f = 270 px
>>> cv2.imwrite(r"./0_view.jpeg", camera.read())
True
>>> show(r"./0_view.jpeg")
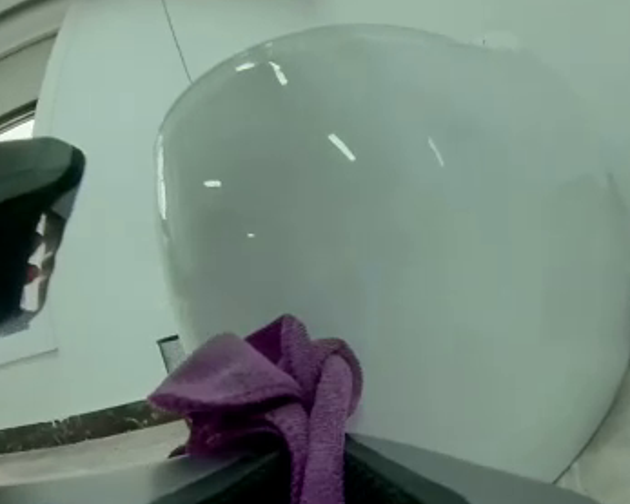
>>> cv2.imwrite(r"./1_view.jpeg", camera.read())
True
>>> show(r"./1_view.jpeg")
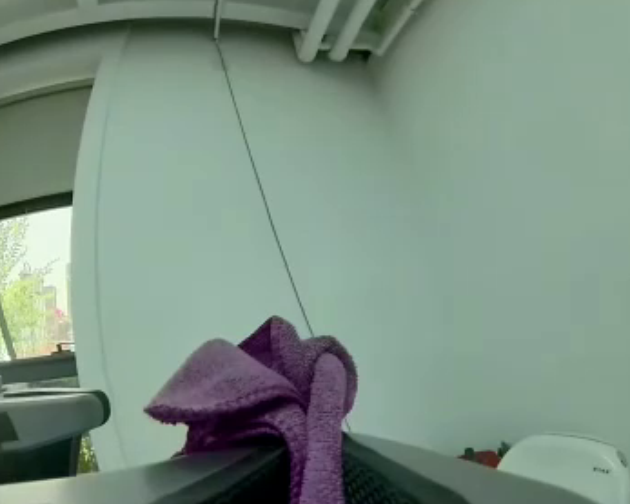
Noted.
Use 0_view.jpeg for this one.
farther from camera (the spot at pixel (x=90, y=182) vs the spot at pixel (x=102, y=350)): The spot at pixel (x=90, y=182)
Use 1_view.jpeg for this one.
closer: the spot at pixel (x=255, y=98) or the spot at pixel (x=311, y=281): The spot at pixel (x=311, y=281)
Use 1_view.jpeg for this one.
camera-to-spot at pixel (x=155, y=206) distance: 37 inches
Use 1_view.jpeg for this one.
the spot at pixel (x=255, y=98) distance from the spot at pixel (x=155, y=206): 29 inches
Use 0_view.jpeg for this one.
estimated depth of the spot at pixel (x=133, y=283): 33 inches
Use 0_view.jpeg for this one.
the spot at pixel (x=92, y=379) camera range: 28 inches
